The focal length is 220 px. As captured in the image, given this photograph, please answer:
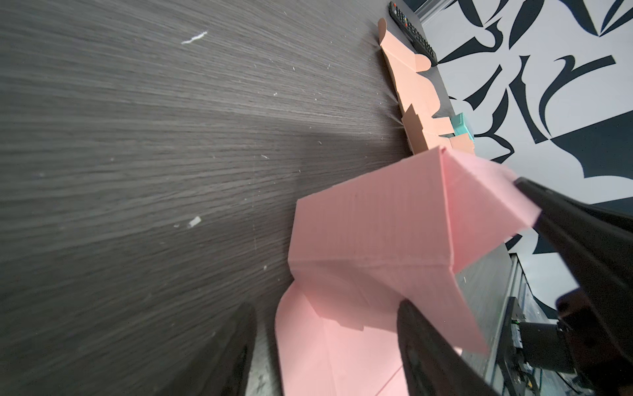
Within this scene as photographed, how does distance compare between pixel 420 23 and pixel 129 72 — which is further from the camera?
pixel 420 23

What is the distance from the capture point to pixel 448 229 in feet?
0.258

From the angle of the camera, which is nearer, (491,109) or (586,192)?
(586,192)

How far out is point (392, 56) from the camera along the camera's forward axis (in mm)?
400

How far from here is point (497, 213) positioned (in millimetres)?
81

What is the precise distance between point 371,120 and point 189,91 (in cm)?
20.5

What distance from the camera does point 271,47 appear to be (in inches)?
7.69

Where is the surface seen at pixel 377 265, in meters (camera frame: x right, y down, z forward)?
(0.023, 0.030, 0.094)

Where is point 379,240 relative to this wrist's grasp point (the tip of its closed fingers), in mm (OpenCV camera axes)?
(25, -30, 3)

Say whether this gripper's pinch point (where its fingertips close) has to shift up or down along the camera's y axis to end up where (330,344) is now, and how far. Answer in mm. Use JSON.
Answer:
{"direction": "down", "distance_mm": 49}

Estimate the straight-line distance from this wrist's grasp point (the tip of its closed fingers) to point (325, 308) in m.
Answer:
0.051

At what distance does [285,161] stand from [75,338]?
129mm

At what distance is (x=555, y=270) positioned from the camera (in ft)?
1.877

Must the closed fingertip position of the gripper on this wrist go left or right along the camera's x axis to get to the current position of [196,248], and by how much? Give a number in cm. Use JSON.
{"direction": "left", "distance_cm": 6.6}

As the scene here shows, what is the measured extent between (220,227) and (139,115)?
0.224 feet

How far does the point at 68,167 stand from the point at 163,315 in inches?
2.79

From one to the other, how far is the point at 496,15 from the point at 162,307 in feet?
2.873

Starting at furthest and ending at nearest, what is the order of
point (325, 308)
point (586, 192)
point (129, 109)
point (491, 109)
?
point (491, 109) → point (586, 192) → point (325, 308) → point (129, 109)

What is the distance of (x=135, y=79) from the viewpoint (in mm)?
118

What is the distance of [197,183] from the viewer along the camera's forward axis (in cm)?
12.4

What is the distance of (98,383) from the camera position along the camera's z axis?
8.2 cm

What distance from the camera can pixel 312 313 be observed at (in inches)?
5.86

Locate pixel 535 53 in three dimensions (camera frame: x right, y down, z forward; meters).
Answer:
(0.526, -0.315, 0.549)

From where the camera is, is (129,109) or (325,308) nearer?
(129,109)

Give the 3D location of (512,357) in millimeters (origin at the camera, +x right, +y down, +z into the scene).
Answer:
(292, 245, 343)

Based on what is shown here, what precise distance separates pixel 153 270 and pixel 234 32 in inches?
6.47

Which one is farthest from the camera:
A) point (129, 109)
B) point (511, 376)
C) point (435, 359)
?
point (511, 376)
